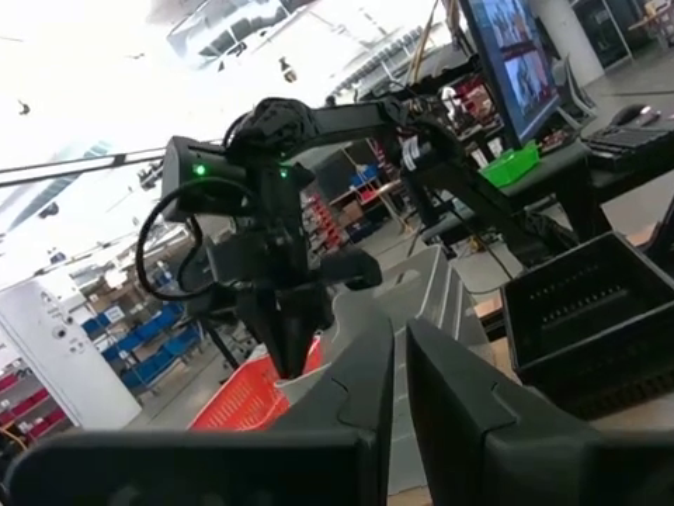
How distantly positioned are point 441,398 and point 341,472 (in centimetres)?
4.3

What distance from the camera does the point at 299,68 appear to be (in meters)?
4.222

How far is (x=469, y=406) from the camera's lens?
0.063 m

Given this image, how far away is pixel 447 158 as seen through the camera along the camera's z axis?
2.091 feet

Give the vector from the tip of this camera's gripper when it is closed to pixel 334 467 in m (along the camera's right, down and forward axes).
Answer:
(-0.015, -0.003, -0.074)

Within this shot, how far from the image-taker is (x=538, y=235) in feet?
2.360

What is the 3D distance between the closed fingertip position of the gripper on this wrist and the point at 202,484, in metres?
0.077

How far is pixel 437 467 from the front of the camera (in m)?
0.079

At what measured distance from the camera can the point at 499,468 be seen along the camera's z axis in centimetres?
5.2

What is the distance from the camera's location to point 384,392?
69 mm

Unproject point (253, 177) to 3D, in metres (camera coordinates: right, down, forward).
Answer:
(-0.082, -0.074, 0.454)

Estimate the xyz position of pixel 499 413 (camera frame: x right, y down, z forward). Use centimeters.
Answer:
(2.2, 2.2, 6.1)

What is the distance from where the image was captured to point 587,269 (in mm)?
490

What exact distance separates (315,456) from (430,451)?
2.24 inches

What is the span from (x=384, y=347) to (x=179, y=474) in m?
0.057

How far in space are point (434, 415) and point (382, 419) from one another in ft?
0.064

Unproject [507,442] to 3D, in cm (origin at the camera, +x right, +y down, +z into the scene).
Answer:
(2.0, 2.2, 5.2)

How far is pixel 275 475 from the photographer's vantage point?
0.036 m
